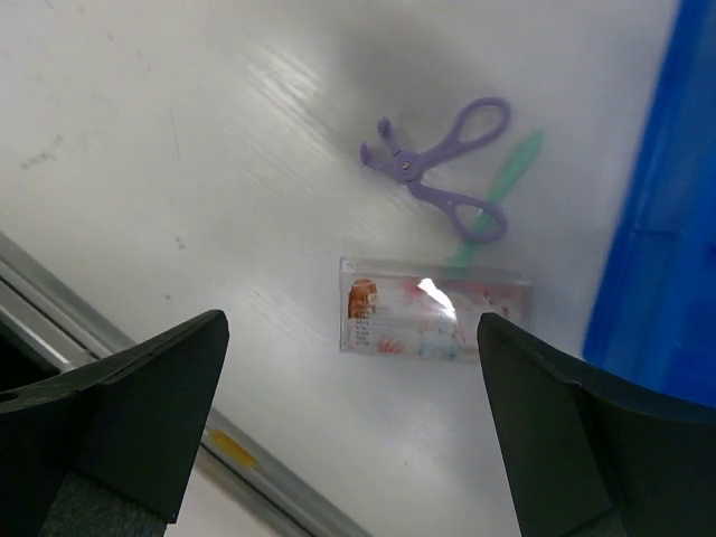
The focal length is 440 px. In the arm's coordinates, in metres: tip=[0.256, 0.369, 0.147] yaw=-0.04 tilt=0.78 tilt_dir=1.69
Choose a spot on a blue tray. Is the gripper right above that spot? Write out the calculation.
Blue tray: pixel (652, 327)
Going straight down, the gripper lands at: (390, 276)
Error right in the image ≈ 0.124 m
Error up in the image ≈ -0.012 m
Image right, in the arm's axes = (cos(yaw), sin(yaw)) = (cos(-0.04), sin(-0.04)) = (0.999, -0.040)
Image up, in the arm's axes = (-sin(yaw), cos(yaw)) = (0.040, 0.999)
Move = error right × image right + error up × image up = 0.124 × (0.999, -0.040) + (-0.012) × (0.040, 0.999) = (0.123, -0.017) m
Target = tip + move = (0.256, 0.369) + (0.123, -0.017) = (0.379, 0.352) m
Distance to move = √(0.123² + (-0.017)²) = 0.124 m
Lined up (within 0.02 m)? 0.124 ≥ 0.02, so no
